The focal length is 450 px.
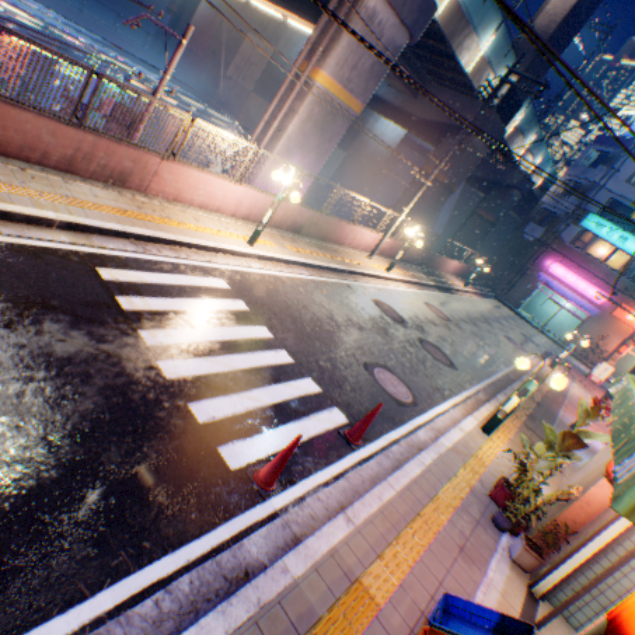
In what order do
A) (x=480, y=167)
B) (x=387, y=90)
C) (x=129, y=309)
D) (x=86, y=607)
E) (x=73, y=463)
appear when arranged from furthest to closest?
1. (x=480, y=167)
2. (x=387, y=90)
3. (x=129, y=309)
4. (x=73, y=463)
5. (x=86, y=607)

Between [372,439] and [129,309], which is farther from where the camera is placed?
[372,439]

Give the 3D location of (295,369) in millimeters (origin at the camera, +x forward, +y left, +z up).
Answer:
(8666, 470, -929)

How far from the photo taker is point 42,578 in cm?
352

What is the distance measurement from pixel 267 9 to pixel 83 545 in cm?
1977

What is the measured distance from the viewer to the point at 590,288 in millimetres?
38866

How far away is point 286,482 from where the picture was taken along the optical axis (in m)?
6.12

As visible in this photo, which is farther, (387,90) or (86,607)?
(387,90)

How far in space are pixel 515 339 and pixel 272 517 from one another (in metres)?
25.5

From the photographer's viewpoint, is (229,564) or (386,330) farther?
(386,330)

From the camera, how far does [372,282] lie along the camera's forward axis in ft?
60.0

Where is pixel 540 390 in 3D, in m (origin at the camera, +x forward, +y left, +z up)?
(19.32, -8.63, -2.69)

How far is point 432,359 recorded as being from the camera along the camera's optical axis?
48.1 ft

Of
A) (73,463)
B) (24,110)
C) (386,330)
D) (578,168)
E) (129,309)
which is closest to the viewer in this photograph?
(73,463)

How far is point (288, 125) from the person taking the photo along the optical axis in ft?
48.5

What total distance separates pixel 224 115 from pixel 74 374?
84.4 ft

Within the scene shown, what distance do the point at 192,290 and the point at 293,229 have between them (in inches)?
318

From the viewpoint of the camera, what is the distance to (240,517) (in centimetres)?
520

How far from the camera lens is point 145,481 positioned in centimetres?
474

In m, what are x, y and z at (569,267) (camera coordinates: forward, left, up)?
(39.89, -20.76, 4.54)

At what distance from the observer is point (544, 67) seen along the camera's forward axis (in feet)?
82.5

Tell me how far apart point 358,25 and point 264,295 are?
9.58 meters

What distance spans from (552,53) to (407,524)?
19.7 feet
